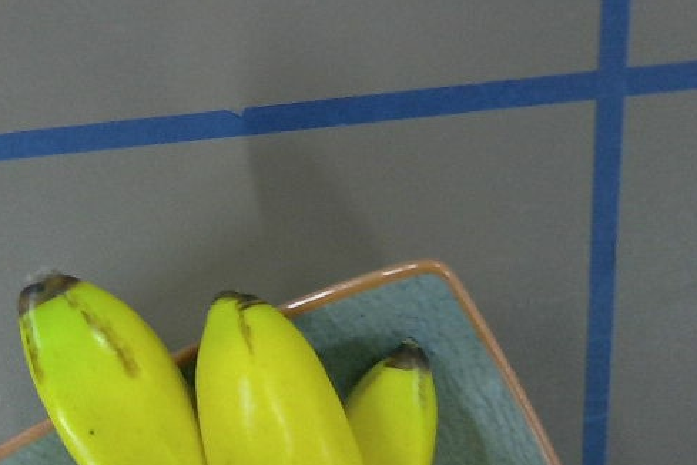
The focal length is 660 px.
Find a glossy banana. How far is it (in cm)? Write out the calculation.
Pixel: (111, 388)
Endpoints: (79, 463), (191, 404)
Size in the image = √((191 − 79)² + (463 − 404)²) = 127 px
Physical size ≈ 3.4 cm
Depth = focal length × physical size / size in the image = 660 × 3.4 / 127 = 17.7 cm
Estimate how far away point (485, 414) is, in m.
0.221
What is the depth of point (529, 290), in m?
0.265
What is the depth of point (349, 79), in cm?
24.1
